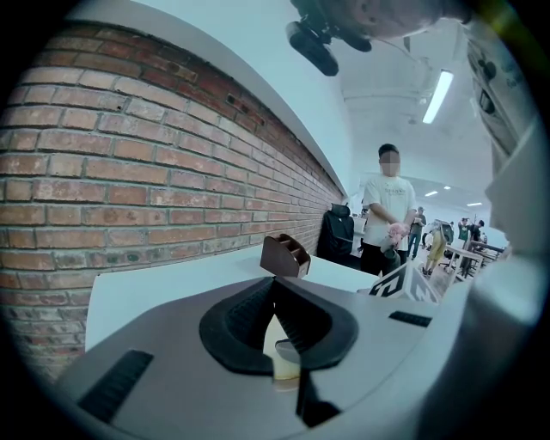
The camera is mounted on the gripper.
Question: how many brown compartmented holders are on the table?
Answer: just one

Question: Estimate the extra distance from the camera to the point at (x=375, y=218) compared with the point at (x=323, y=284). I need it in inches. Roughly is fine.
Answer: 21

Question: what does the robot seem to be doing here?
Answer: The gripper seems to be reaching for or handling a small pale yellowish item on the white table, though the exact task isn't clear.

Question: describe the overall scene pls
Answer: Fisheye wrist view of a white table next to a red brick wall, with black gripper fingers in the foreground and a small brown compartmented holder on the table. Someone in a white t-shirt stands past the table near a black office chair. More people and desks are visible further back in a bright open room.

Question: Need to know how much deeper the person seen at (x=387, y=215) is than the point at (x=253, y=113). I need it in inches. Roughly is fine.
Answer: 13

